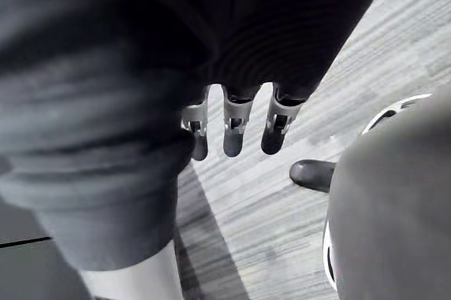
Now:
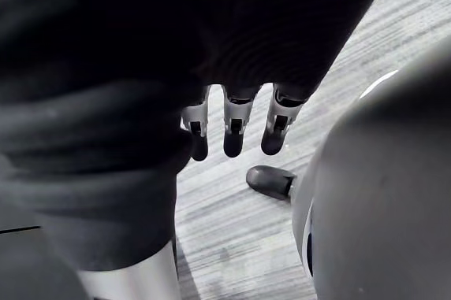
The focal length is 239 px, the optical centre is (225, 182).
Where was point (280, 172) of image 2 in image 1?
[327, 165]
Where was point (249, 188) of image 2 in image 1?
[293, 184]
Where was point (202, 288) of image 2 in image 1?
[249, 286]
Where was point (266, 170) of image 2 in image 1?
[311, 164]
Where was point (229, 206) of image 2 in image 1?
[273, 203]
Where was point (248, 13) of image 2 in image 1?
on the gripper
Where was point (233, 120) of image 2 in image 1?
on the gripper
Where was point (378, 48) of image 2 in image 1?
[430, 23]
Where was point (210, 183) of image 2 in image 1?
[253, 181]
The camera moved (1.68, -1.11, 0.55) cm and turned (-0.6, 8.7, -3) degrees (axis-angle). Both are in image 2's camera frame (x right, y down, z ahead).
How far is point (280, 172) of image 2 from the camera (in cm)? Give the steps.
Match in image 1: (327, 165)
Lens distortion: small
Without the rotation = (327, 165) rotated by (0.6, -8.7, 3) degrees = (287, 168)
Shift in x = 287 - 280 = 7 px, too small to triangulate
Estimated depth ≈ 56.9 cm
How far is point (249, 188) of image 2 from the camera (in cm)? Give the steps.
Match in image 1: (293, 184)
Lens distortion: small
Without the rotation = (293, 184) rotated by (0.6, -8.7, 3) degrees = (255, 184)
Shift in x = 255 - 249 = 6 px, too small to triangulate
Estimated depth ≈ 61.7 cm
